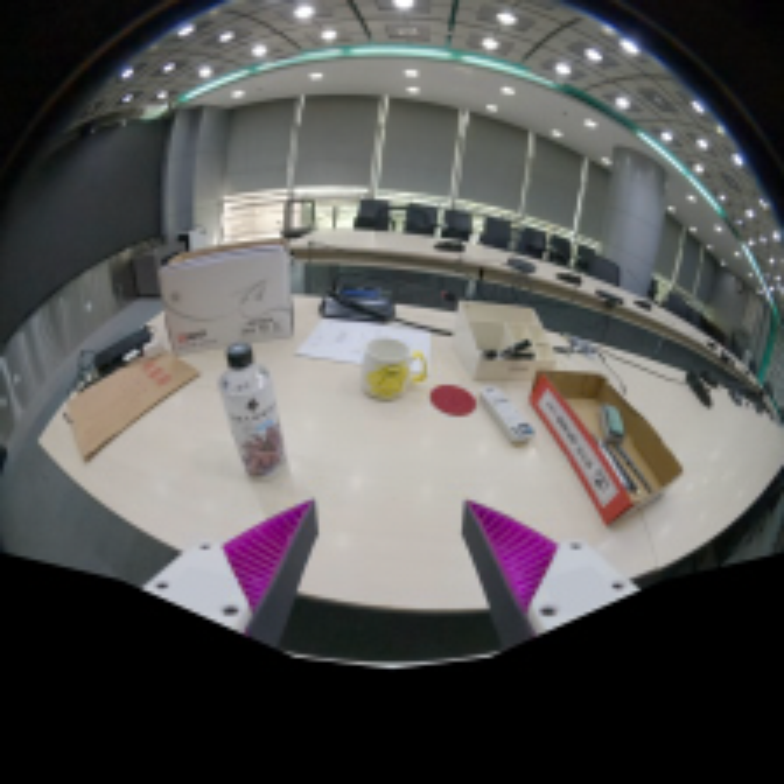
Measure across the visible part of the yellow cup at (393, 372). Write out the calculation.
Real size ≈ 10.8 cm
Edge pixels: (393, 341), (393, 397)
Apparent size = 397 - 341 = 56 px
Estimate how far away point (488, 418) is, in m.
0.570
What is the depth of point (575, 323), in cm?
200.5
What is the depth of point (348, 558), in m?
0.329
